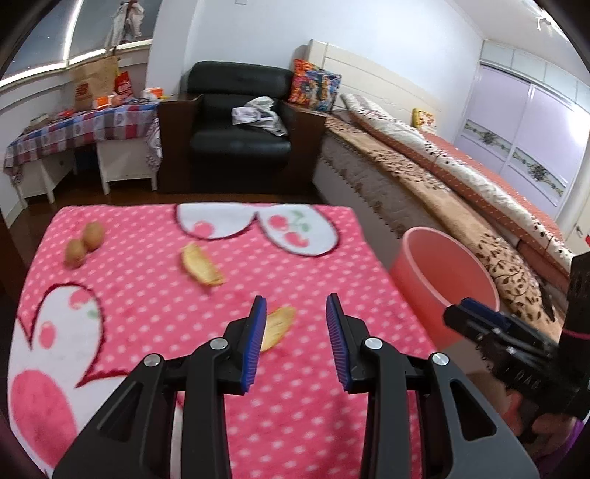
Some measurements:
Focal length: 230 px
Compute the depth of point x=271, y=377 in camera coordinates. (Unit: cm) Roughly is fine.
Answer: 17cm
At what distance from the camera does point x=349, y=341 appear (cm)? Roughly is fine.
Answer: 8cm
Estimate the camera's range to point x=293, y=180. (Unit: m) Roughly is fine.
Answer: 1.33m
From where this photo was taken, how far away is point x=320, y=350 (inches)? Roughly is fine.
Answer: 8in
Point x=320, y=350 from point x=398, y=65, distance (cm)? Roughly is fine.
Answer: 239cm
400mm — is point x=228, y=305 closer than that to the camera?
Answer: yes
